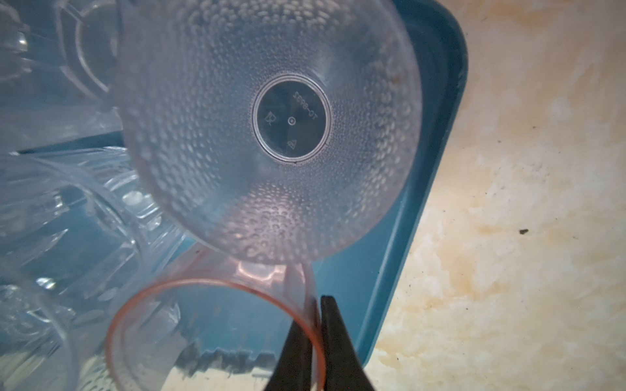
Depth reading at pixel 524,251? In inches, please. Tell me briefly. Approximately 7.0 inches.
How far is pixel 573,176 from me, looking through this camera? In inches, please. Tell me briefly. About 6.2 inches.
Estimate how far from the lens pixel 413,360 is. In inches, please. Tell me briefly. Looks like 8.3 inches.
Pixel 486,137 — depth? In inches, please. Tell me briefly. 5.7 inches or so.
